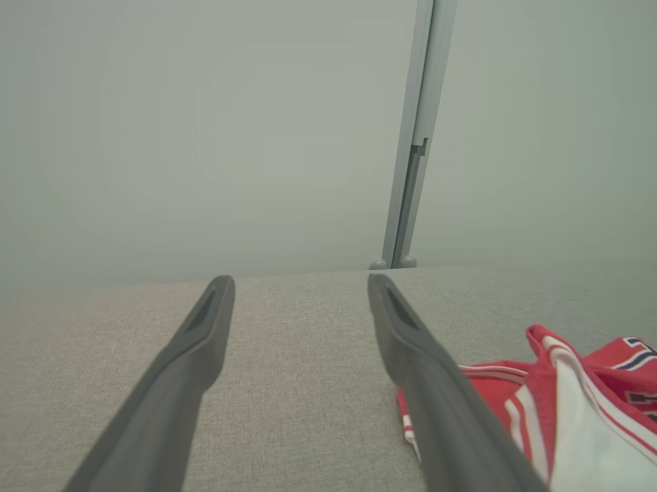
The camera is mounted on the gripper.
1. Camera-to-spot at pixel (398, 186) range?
approximately 675 millimetres
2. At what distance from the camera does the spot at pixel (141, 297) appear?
approximately 360 millimetres
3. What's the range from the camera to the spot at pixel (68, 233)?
approximately 532 millimetres
